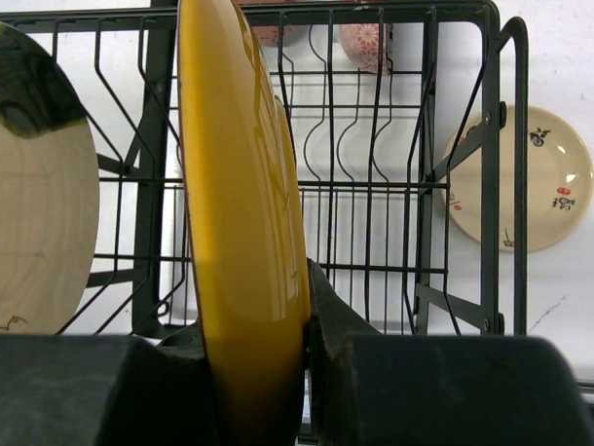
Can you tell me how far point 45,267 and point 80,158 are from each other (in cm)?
6.5

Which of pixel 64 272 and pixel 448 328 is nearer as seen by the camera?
pixel 64 272

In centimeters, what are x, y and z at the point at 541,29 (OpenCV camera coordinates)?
(26.7, -21.1, 40.7)

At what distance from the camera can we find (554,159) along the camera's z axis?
0.393 m

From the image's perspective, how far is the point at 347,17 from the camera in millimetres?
183

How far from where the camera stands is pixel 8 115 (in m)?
0.181

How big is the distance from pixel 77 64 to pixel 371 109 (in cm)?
36.5

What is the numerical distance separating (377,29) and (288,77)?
0.412 ft

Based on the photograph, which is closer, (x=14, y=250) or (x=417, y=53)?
(x=14, y=250)

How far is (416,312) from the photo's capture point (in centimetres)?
38.2

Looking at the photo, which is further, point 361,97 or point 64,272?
point 361,97

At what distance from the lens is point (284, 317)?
7.2 centimetres

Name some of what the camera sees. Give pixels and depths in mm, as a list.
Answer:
- yellow plate (244, 236): 67 mm

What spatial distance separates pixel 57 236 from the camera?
0.705 ft

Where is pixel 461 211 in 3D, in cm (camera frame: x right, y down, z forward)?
(17.4, -1.2, 40.1)

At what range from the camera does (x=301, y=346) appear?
0.079m

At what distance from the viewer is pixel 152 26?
197mm

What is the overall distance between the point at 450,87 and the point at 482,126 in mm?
267
